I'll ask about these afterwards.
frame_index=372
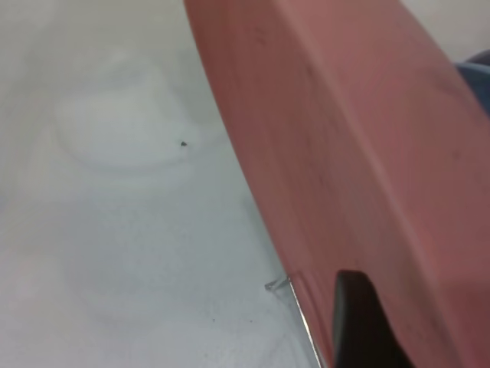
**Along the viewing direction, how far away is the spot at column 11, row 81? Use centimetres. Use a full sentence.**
The z-distance from the camera to the spot at column 11, row 81 is 41.0 cm.

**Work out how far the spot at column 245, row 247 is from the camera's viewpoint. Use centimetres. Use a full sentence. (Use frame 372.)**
The spot at column 245, row 247 sits 34.7 cm from the camera.

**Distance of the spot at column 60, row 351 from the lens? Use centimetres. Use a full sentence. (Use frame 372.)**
From the lens, the spot at column 60, row 351 is about 32.2 cm away.

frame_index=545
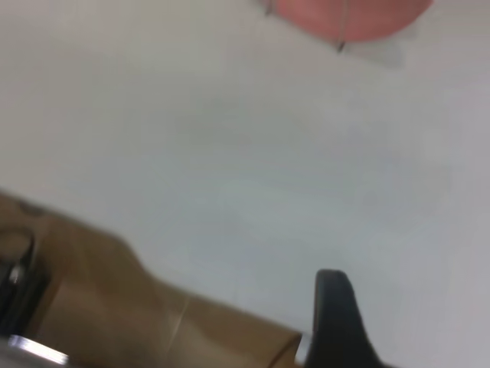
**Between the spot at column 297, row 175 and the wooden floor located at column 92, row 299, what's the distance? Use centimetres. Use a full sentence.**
The spot at column 297, row 175 and the wooden floor located at column 92, row 299 are 97.7 cm apart.

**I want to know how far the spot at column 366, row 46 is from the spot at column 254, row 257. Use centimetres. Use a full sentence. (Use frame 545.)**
The vector from the spot at column 366, row 46 to the spot at column 254, row 257 has a length of 24.8 cm.

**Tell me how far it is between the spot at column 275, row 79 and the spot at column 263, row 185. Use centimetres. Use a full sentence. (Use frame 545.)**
The straight-line distance between the spot at column 275, row 79 and the spot at column 263, row 185 is 11.3 cm.

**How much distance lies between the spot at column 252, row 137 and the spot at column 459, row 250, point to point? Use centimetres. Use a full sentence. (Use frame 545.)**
Going straight from the spot at column 252, row 137 to the spot at column 459, row 250 covers 21.4 cm.

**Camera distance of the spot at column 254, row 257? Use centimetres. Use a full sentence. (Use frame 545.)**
The depth at the spot at column 254, row 257 is 41.1 cm.

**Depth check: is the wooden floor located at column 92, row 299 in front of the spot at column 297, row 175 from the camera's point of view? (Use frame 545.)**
No

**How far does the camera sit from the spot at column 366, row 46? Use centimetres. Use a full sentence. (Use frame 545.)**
The spot at column 366, row 46 has a depth from the camera of 48.2 cm.

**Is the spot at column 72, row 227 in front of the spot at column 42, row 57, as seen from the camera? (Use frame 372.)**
Yes

